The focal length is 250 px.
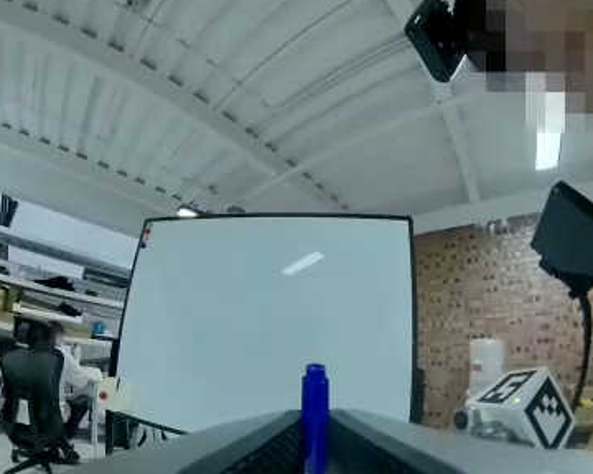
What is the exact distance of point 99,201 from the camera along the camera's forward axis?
8.963 feet

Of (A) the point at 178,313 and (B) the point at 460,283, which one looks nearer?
(A) the point at 178,313

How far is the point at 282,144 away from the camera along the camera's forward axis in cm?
216.5

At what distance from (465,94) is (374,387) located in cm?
171.6

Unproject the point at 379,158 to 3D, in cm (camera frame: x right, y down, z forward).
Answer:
(74.2, -72.4, 218.5)

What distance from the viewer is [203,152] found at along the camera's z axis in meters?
2.274

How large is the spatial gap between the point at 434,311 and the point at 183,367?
84.81 inches

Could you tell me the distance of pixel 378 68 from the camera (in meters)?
1.445

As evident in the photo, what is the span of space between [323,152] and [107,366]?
298.4cm

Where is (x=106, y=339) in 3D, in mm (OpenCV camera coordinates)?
(-1908, 944, 1980)

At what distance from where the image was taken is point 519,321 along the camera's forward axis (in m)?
1.522

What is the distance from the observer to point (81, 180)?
2.517 m

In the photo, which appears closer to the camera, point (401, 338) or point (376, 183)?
point (401, 338)

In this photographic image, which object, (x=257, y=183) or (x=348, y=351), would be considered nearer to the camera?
(x=348, y=351)

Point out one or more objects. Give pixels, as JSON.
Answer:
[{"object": "marker", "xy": [312, 425]}]

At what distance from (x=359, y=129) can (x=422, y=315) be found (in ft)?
5.774

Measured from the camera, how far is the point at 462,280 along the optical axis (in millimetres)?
1999

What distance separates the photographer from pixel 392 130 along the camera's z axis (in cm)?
188.1
